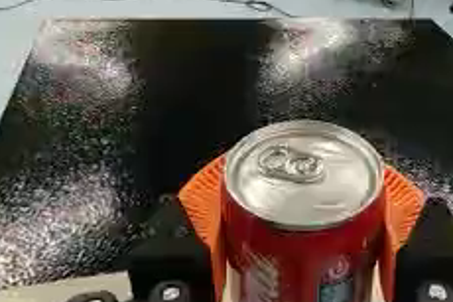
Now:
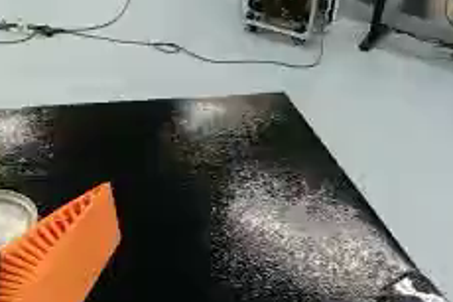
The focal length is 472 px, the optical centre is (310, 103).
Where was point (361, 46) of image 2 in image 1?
[452, 8]
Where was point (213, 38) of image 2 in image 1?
out of view
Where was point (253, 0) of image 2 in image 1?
out of view
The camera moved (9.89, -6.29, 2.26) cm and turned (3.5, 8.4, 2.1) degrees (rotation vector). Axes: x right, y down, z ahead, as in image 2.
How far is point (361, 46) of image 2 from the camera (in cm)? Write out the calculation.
Match in image 1: (452, 8)
Lens distortion: small
Without the rotation = (452, 8) rotated by (-3.5, -8.4, -2.1) degrees = (375, 37)
Shift in x = 375 − 361 = 14 px
Pixels from centre = 375 − 310 = 65 px
Depth = (focal length × move right − pixels from centre × move ahead) / shift = (472 × 9.89 − 65 × 2.26) / 14 = (4668.08 − 146.9) / 14 = 4521.18 / 14 = 322.9 cm
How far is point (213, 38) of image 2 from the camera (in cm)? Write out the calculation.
Match in image 1: out of view, so can't triangulate
Estimated depth ≈ 287.9 cm
